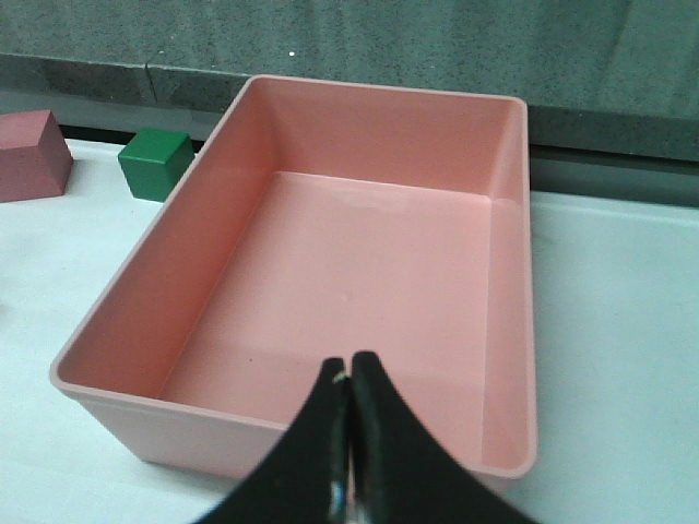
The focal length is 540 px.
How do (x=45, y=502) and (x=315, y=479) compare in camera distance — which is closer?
(x=315, y=479)

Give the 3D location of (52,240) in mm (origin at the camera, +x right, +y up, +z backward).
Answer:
(-257, 8, -476)

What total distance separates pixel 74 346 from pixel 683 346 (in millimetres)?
410

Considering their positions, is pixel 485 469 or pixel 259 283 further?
pixel 259 283

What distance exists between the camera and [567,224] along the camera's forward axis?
49.4cm

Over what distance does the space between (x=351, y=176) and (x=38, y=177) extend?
291mm

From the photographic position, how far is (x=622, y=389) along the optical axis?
1.238 ft

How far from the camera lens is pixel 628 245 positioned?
1.561 ft

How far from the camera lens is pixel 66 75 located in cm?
53.3

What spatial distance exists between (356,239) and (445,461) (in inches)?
15.85

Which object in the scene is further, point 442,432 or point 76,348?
point 442,432

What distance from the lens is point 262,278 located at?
0.44 metres

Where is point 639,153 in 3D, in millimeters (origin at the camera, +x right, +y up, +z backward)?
(255, 83, -471)

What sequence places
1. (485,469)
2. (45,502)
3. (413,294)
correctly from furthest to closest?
(413,294) > (45,502) > (485,469)

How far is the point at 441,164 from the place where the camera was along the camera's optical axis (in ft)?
1.65

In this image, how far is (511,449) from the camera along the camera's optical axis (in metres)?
0.27

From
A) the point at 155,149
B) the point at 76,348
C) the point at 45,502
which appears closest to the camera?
the point at 76,348

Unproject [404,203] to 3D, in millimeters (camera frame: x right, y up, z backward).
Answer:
(56, 43, -509)

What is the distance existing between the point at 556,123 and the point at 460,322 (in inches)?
7.77

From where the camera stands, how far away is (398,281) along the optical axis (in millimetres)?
441

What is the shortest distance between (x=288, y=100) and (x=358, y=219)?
12.5cm

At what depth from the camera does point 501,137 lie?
472 millimetres

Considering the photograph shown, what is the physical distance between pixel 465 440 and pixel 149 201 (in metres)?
0.36
